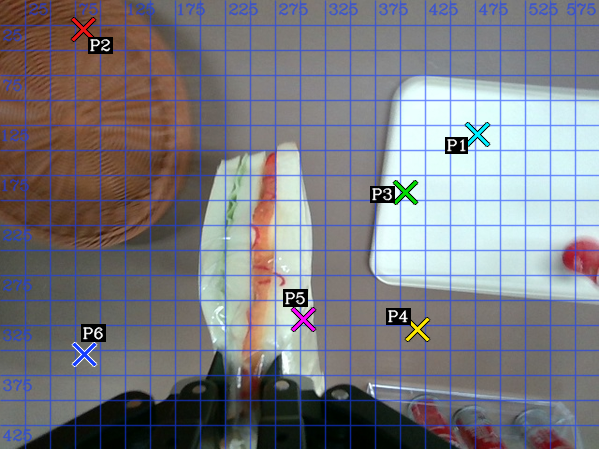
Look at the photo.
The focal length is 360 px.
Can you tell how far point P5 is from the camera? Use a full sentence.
The distance between the lens and point P5 is 14.0 cm.
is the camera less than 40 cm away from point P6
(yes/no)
No
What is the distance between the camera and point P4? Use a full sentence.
Measured from the camera, point P4 is 53.1 cm away.
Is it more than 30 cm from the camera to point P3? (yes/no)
Yes
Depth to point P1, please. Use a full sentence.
In camera coordinates, point P1 has a depth of 44.8 cm.
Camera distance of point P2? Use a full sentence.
In this image, the depth of point P2 is roughly 40.6 cm.
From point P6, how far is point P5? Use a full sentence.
Point P6 and point P5 sit about 55.4 cm from each other.
